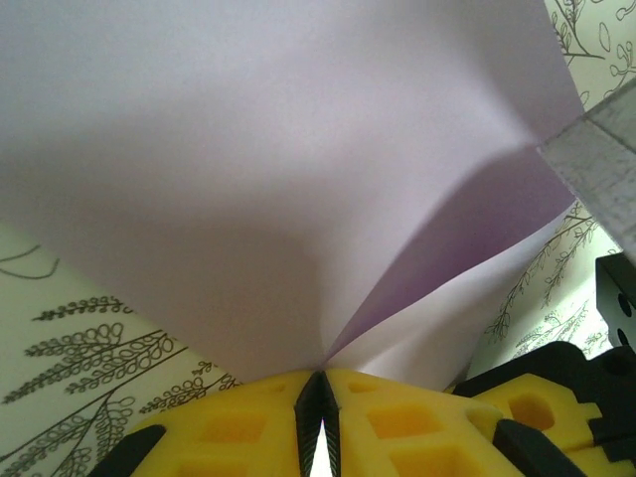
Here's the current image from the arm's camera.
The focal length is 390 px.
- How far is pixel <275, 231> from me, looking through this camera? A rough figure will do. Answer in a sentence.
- The camera depth at pixel <275, 231> is 7 centimeters.
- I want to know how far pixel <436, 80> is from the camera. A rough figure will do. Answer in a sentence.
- Pixel <436, 80> sits 8 centimeters from the camera.
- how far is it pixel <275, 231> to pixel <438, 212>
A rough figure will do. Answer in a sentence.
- The estimated distance from pixel <438, 212> to pixel <275, 231> is 5 centimeters.
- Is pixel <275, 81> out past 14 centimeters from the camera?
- no
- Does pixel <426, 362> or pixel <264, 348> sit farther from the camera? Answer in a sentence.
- Of the two, pixel <426, 362> and pixel <264, 348>, the farther is pixel <426, 362>.
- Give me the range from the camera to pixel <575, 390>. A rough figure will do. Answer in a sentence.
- The camera is separated from pixel <575, 390> by 9 centimeters.
